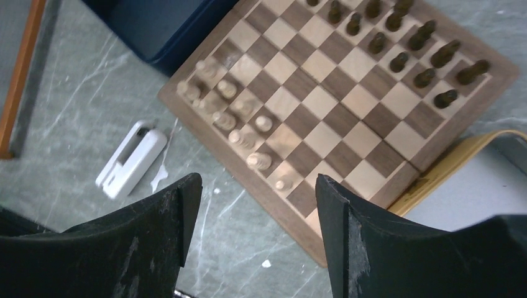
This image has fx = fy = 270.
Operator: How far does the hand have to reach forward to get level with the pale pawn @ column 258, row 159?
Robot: 7.6 cm
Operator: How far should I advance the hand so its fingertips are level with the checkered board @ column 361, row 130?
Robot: 12.0 cm
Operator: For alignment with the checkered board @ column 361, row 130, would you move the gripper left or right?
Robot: right
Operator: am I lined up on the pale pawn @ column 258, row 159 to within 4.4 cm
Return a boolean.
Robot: false
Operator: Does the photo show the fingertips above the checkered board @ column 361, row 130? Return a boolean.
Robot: false
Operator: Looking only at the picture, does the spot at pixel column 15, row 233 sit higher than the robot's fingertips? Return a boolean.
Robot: false
